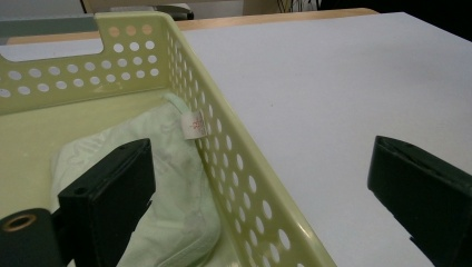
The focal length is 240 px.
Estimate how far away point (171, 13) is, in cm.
186.5
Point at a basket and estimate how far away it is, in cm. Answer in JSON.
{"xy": [71, 96], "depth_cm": 24.6}
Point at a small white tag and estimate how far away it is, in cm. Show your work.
Pixel: (194, 129)
Edge pixels: (190, 113), (196, 138)
Size in the image = √((196 − 190)² + (138 − 113)²) = 26 px
Actual size ≈ 2.0 cm
Distance from the camera = focal length × actual size ÷ size in the image = 240 × 2.0 ÷ 26 = 18.5 cm
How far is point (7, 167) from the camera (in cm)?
18.9
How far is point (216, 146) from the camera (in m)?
0.163
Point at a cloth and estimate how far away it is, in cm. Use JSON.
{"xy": [176, 235], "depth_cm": 14.4}
